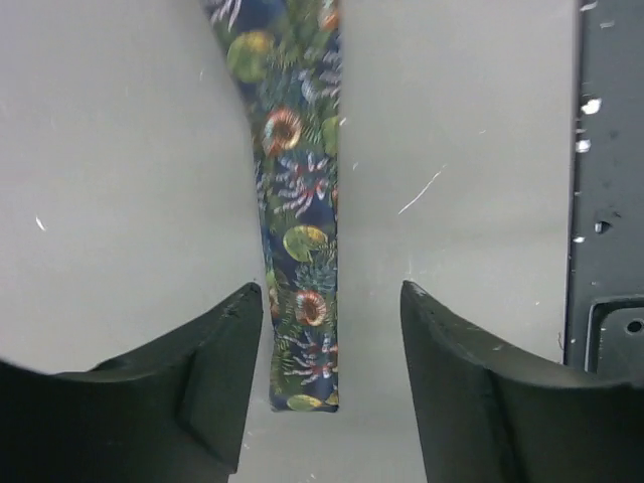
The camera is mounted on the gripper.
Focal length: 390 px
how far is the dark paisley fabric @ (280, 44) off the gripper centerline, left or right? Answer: Left: 2.2 cm.
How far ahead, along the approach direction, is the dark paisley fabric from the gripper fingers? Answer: 9.4 cm.
